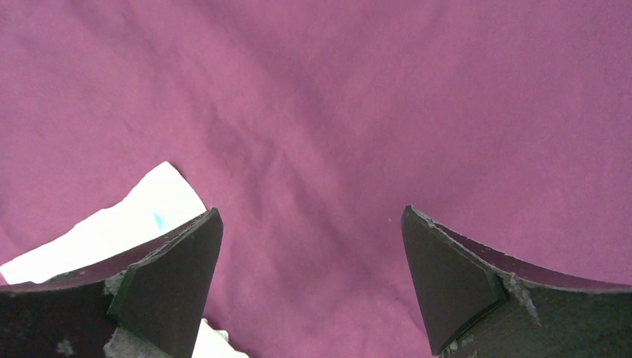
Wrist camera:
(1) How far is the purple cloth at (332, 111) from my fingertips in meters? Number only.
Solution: 0.105
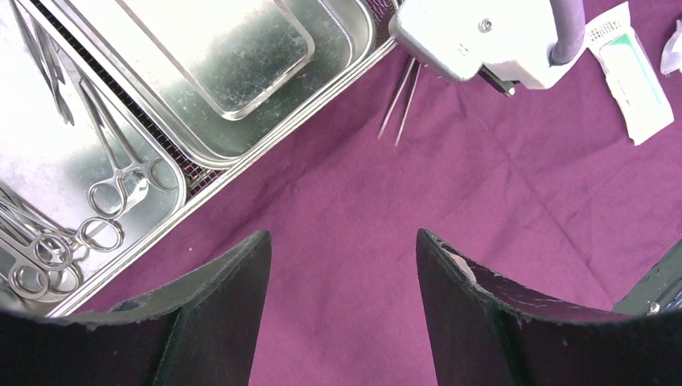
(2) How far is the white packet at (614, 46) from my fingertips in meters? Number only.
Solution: 0.349
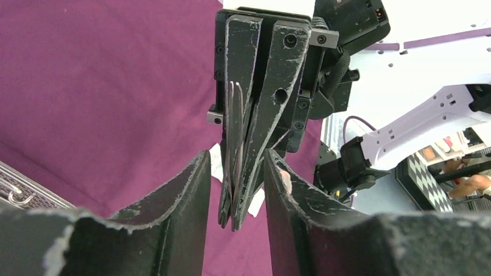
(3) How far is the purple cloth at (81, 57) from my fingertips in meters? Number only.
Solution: 0.362
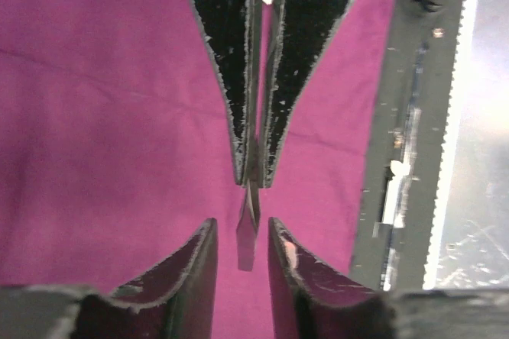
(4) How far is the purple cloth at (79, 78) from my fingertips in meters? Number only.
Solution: 0.206
